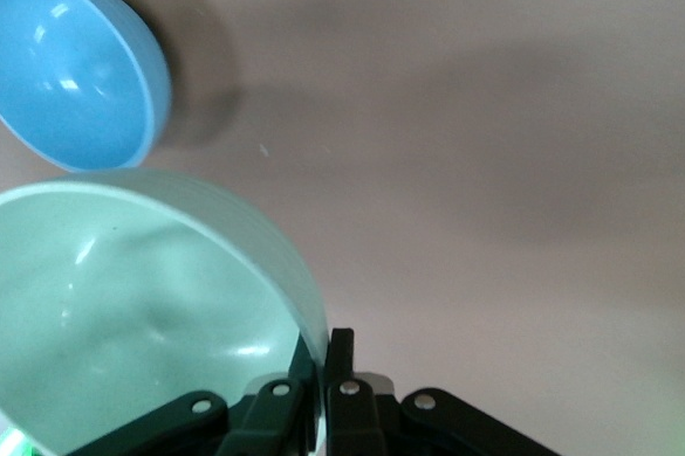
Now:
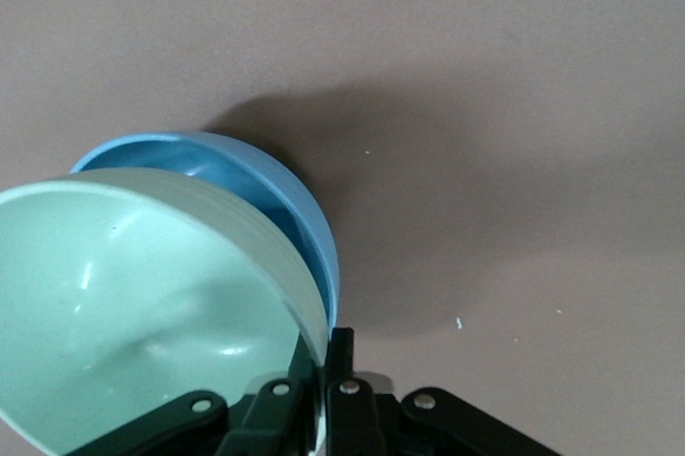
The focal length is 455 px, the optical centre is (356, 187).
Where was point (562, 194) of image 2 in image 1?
[326, 58]
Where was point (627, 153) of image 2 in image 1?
[365, 34]
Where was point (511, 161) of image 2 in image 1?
[293, 29]
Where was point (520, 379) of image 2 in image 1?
[303, 192]
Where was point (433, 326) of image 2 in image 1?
[246, 147]
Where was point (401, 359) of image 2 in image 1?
[226, 169]
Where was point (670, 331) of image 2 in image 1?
[392, 167]
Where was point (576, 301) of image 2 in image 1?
[336, 138]
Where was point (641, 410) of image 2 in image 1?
[376, 222]
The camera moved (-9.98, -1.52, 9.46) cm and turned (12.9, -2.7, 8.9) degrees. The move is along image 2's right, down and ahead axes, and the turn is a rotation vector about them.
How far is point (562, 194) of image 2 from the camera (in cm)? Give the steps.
Match in image 1: (326, 58)
Lens distortion: small
With the camera's turn undone = (326, 58) rotated by (-12.9, 2.7, -8.9) degrees = (337, 168)
Shift in x = 337 - 562 = -225 px
Pixels from centre = 337 - 356 = -19 px
Depth = (focal length * move right - pixels from centre * move ahead) / shift = (455 * (-9.98) - (-19) * 9.46) / (-225) = (-4540.9 - (-179.74)) / (-225) = -4361.16 / (-225) = 19.4 cm
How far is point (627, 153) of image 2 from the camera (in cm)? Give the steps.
Match in image 1: (365, 34)
Lens distortion: small
With the camera's turn undone = (365, 34) rotated by (-12.9, 2.7, -8.9) degrees = (371, 140)
Shift in x = 371 - 627 = -256 px
Pixels from centre = 371 - 356 = 15 px
Depth = (focal length * move right - pixels from centre * move ahead) / shift = (455 * (-9.98) - 15 * 9.46) / (-256) = (-4540.9 - 141.9) / (-256) = -4682.8 / (-256) = 18.3 cm
